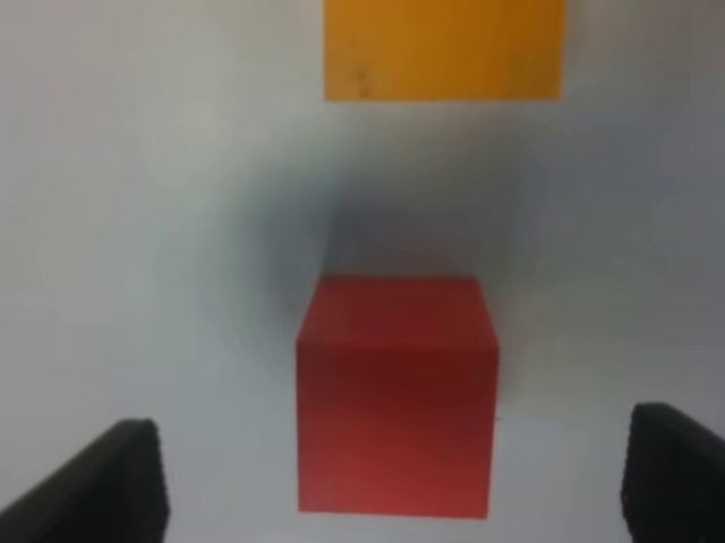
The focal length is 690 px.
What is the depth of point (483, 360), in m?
0.12
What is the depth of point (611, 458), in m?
0.18
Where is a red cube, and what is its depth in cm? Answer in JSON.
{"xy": [399, 353], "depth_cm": 12.4}
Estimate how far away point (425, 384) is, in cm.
12.6
